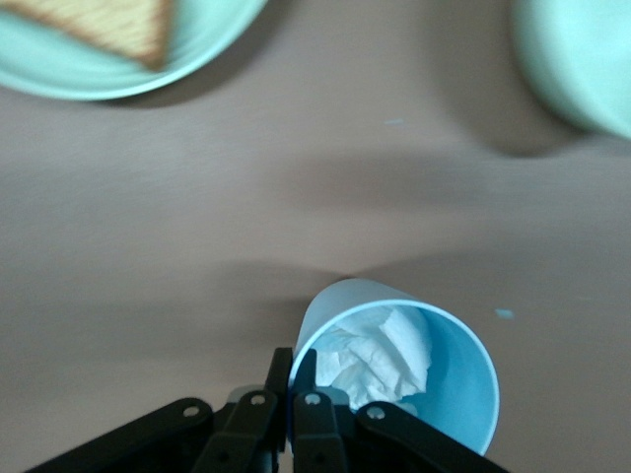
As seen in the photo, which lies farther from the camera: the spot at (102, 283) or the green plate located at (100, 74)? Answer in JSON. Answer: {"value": "spot at (102, 283)"}
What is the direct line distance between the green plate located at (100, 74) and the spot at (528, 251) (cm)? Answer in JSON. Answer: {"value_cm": 24.8}
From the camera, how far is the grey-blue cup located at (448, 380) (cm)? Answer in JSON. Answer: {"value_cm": 17.1}
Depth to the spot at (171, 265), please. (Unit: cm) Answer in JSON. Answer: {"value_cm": 21.7}
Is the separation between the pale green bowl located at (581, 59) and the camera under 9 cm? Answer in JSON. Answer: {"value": false}
